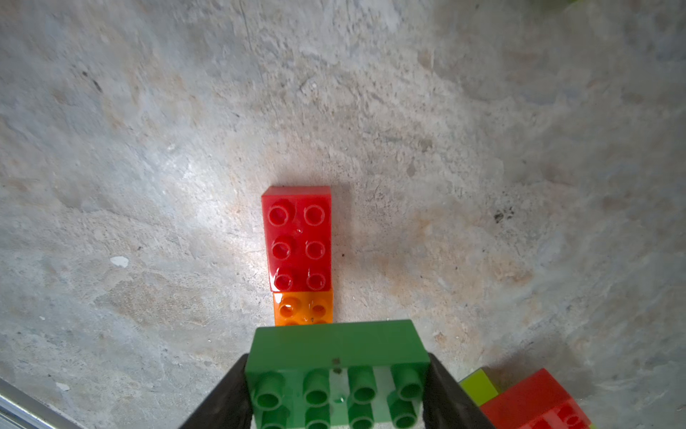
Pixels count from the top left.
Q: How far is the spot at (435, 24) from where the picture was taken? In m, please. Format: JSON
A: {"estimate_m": 0.111}
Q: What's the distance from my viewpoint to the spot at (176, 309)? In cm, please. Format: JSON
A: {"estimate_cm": 15.1}
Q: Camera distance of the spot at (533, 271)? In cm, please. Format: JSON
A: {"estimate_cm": 15.6}
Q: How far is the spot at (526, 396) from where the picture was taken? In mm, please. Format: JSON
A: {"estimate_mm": 148}
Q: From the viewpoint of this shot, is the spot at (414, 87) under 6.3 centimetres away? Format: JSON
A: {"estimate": false}
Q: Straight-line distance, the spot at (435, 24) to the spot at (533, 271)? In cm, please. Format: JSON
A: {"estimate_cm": 14.8}
